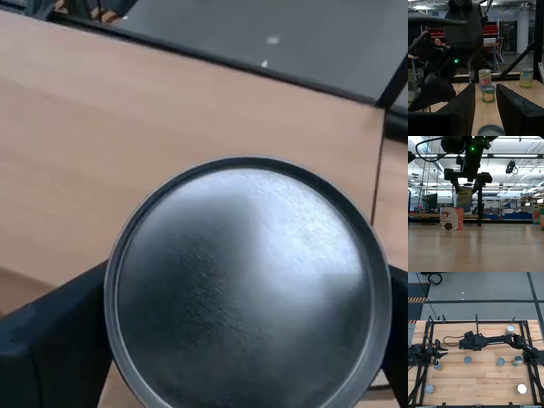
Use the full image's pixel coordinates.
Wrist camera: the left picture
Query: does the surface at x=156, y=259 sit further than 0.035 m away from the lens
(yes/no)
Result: Yes
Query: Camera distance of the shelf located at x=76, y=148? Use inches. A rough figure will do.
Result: 10 in
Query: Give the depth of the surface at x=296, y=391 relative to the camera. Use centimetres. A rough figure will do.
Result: 8 cm
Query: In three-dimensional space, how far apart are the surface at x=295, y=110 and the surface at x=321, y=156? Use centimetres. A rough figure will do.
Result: 4 cm
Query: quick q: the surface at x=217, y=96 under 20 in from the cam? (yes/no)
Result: Yes
